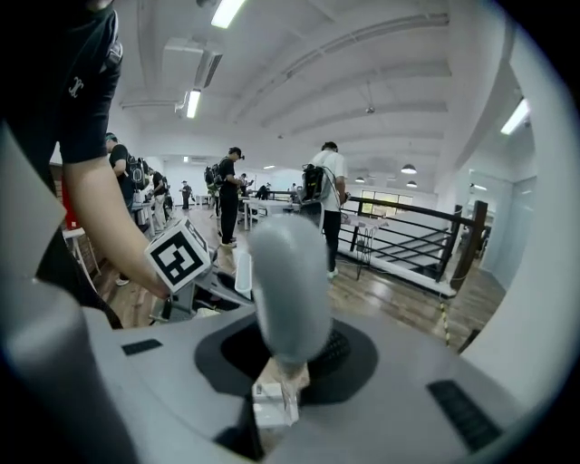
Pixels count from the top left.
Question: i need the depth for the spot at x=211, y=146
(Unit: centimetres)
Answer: Roughly 376.8 centimetres.

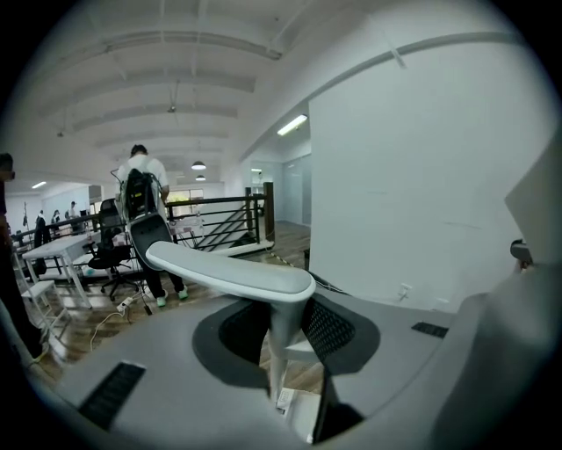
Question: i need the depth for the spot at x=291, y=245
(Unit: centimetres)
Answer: Roughly 270.5 centimetres.

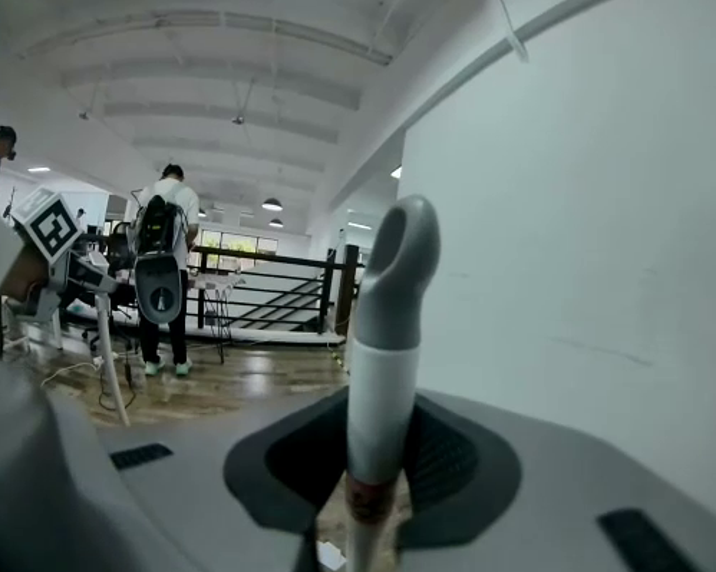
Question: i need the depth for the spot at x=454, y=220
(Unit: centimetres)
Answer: Roughly 91.7 centimetres.

